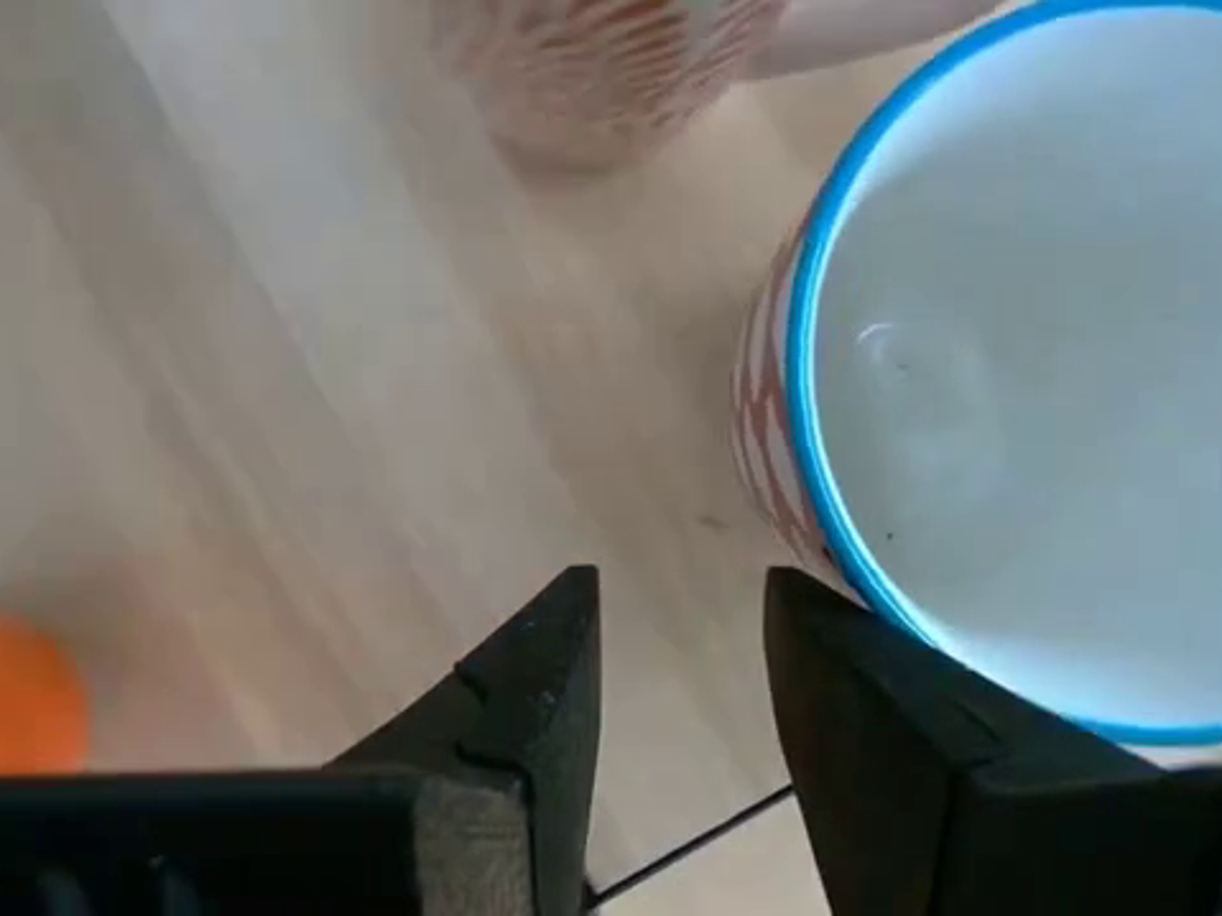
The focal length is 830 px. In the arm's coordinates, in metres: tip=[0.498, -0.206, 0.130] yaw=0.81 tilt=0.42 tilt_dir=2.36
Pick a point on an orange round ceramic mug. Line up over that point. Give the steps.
Orange round ceramic mug: at (593, 72)
Spot straight below the gripper: (665, 564)
Error right in the picture ≈ -0.016 m
Error up in the picture ≈ 0.085 m
Picture right, in the arm's axes = (cos(yaw), sin(yaw)) = (cos(0.81), sin(0.81)) = (0.689, 0.724)
Picture up, in the arm's axes = (-sin(yaw), cos(yaw)) = (-0.724, 0.689)
Move = error right × picture right + error up × picture up = -0.016 × (0.689, 0.724) + 0.085 × (-0.724, 0.689) = (-0.073, 0.047) m
Target = tip + move = (0.498, -0.206) + (-0.073, 0.047) = (0.425, -0.159) m
Distance to move = √((-0.073)² + 0.047²) = 0.087 m
Lined up to begin with (within 0.02 m)? 0.087 ≥ 0.02, so no
